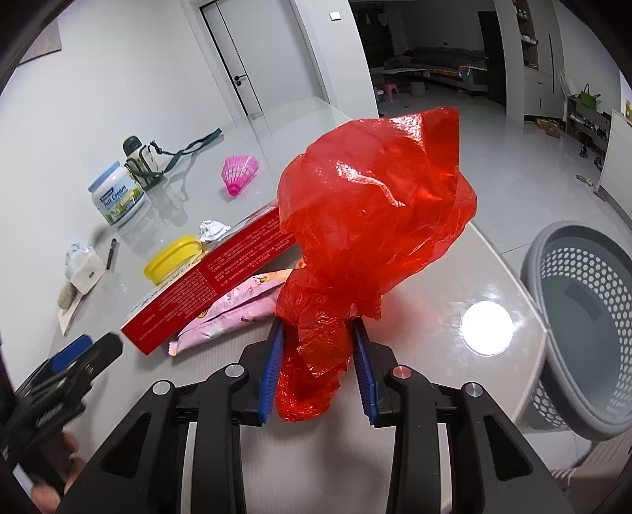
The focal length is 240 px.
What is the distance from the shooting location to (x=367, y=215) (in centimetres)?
7.4

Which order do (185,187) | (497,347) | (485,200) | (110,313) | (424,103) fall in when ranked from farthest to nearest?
1. (424,103)
2. (485,200)
3. (185,187)
4. (110,313)
5. (497,347)

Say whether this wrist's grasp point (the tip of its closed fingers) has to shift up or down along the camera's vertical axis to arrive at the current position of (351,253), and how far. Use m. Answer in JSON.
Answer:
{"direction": "up", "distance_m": 0.042}

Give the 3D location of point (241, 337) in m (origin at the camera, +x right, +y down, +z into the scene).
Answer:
(-0.062, 0.055, 0.190)

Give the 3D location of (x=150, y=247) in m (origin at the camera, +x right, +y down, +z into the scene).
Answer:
(-0.293, -0.040, 0.354)

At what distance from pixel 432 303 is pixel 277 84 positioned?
2.530 meters

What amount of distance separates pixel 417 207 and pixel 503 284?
0.471 feet

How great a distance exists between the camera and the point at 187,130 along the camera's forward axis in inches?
57.94

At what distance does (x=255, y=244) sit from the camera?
201mm

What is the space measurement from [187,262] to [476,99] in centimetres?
467.2

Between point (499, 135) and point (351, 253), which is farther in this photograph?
point (499, 135)

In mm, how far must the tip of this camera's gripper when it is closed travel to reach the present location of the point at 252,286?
90

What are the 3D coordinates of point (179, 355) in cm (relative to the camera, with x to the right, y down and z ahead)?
(-13.0, 8.0, 19.4)

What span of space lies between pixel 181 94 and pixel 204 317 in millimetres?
2023

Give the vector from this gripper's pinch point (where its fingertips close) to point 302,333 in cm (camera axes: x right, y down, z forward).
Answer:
(-0.7, -1.0, -2.8)

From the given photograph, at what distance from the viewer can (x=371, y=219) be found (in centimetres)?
7.4

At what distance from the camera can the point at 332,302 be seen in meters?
0.100

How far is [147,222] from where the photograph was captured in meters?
0.444

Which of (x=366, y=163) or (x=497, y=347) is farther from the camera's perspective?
(x=497, y=347)

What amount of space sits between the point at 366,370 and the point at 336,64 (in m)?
2.319

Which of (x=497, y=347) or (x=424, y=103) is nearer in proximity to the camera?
(x=497, y=347)

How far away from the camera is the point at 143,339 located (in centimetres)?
17.5

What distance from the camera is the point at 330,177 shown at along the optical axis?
7.9 centimetres

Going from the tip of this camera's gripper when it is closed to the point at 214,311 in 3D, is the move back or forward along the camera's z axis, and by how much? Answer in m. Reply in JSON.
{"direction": "forward", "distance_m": 0.062}

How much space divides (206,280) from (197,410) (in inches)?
5.69

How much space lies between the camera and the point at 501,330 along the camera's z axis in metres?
0.131

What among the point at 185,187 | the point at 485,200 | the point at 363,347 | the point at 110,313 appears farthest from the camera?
the point at 485,200
